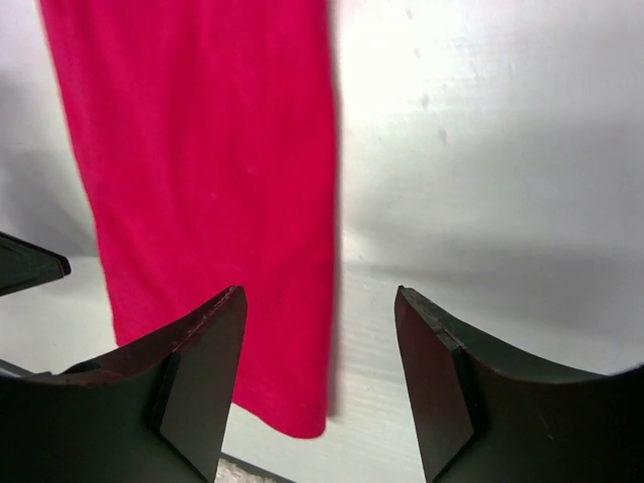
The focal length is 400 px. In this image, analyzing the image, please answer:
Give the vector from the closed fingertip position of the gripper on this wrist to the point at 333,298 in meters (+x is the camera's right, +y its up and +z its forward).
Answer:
(0.008, -0.010, 0.057)

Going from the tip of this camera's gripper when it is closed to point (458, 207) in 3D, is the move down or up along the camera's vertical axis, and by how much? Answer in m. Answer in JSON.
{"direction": "up", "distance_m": 0.035}

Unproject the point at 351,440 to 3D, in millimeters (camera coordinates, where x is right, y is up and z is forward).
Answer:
(19, -115, 226)

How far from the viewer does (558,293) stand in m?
0.161

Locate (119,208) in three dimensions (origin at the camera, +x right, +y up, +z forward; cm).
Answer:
(-12.6, 2.0, 24.9)

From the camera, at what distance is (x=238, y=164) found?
20.2 cm

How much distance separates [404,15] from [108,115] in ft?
0.579

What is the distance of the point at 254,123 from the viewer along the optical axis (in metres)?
0.193

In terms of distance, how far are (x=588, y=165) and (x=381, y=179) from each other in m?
0.079

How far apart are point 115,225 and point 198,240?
72 mm

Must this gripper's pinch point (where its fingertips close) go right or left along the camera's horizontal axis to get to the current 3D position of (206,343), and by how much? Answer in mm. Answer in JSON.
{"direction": "left", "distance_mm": 28}

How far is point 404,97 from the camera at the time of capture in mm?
167

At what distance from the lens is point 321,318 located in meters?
0.206

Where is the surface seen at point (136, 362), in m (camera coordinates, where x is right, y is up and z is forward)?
(-0.036, -0.024, 0.077)

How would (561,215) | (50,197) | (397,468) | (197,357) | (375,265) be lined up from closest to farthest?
(197,357) < (561,215) < (375,265) < (397,468) < (50,197)

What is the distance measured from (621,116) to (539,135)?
0.084 feet

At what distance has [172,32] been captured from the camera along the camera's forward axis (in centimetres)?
19.6

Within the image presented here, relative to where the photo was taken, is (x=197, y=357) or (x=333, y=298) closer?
(x=197, y=357)

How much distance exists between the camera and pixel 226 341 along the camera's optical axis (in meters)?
0.121

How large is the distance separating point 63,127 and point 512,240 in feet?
0.911

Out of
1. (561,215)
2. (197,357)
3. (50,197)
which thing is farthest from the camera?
(50,197)

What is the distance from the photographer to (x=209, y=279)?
22.8 centimetres

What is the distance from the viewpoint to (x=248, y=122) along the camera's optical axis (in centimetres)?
19.4

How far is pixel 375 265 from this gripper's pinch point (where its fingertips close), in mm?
52

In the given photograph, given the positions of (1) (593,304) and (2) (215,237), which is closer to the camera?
(1) (593,304)

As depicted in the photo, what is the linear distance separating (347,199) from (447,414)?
11.9 cm

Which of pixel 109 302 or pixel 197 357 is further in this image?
pixel 109 302
